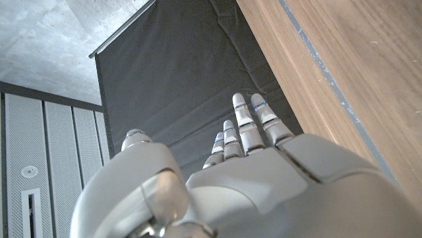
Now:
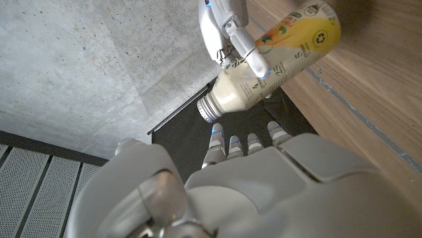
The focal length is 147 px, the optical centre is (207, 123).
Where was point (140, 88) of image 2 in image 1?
out of view
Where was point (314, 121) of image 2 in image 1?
[256, 32]
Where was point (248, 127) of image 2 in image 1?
[200, 43]
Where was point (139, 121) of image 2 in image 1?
[74, 40]
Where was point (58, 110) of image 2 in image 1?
out of view
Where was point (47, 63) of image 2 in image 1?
out of view
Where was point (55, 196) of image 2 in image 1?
out of view
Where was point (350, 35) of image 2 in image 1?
out of view
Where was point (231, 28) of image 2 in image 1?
out of view
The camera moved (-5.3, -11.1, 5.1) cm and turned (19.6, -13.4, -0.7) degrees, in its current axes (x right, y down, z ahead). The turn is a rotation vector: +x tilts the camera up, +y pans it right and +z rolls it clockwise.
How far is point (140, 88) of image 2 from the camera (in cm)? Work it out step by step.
Same point in image 1: out of view, so can't triangulate
Depth: about 96.5 cm
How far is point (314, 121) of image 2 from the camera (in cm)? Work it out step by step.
Same point in image 1: (256, 32)
Lens distortion: small, but non-square pixels can throw off triangulation
Depth: about 50.9 cm
